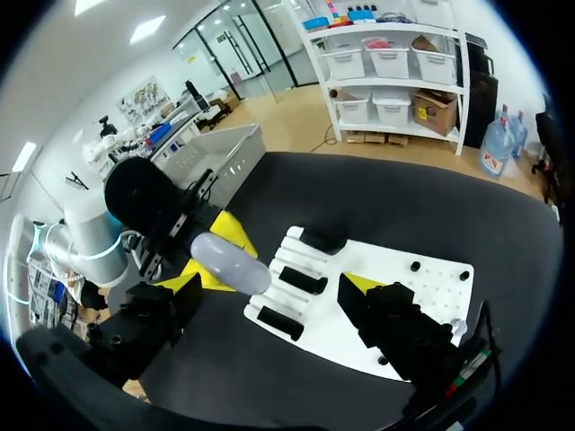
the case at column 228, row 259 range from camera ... 10.5 cm.
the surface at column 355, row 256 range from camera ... 23.1 cm.
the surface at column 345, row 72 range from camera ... 103.3 cm.
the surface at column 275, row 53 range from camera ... 257.2 cm.
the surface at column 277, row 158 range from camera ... 45.3 cm.
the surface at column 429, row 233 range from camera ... 20.2 cm.
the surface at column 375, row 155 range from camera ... 132.4 cm.
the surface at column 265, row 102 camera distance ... 302.4 cm.
